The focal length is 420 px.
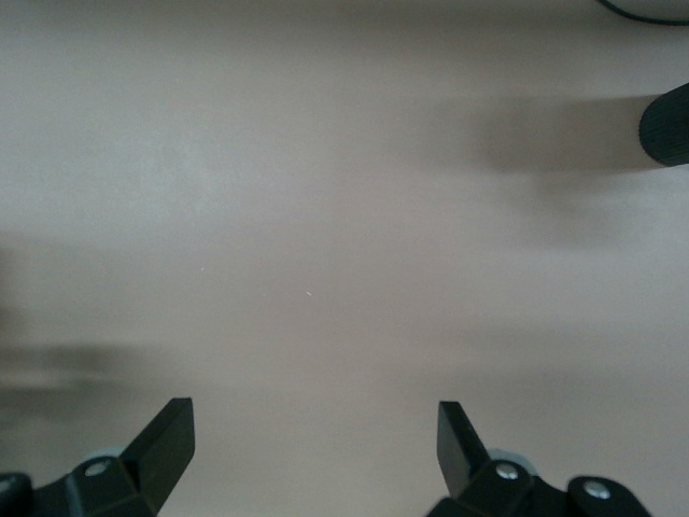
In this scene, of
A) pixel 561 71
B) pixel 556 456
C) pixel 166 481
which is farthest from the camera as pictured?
pixel 556 456

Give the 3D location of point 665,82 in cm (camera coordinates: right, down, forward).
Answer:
(41.4, -23.1, 53.6)

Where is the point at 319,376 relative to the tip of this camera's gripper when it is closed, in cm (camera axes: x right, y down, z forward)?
(-2.8, 10.1, 41.4)

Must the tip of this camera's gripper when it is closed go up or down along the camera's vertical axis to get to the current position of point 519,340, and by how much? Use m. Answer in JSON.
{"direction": "down", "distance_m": 0.050}

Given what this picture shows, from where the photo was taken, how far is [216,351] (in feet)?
1.900

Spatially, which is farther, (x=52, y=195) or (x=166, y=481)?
(x=52, y=195)

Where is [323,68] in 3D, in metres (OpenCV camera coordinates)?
(-0.031, -0.252, 0.546)

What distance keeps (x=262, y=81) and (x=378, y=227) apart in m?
0.248

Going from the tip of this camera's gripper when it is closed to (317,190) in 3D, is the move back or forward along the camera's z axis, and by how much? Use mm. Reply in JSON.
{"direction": "forward", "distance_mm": 395}

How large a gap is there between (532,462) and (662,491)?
18.4cm

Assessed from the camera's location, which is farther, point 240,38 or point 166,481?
point 240,38

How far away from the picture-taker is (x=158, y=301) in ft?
1.889

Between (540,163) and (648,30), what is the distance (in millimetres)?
214

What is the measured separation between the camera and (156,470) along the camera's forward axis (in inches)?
4.76

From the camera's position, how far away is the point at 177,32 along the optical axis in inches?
21.57

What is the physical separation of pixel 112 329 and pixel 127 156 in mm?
240

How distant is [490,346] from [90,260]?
564 mm

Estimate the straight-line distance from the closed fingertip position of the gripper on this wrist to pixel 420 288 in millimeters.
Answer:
416

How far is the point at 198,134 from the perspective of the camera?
557 mm

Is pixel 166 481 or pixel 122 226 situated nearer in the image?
pixel 166 481

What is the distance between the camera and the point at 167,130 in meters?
0.558

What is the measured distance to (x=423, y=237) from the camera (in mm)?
559

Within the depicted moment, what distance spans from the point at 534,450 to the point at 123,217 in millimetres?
655

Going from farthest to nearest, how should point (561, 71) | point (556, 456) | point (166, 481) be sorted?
point (556, 456) > point (561, 71) > point (166, 481)

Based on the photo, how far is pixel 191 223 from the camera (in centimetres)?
56.6

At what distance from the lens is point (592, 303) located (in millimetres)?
560

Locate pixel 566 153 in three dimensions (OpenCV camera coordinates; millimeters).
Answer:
(290, -141, 546)
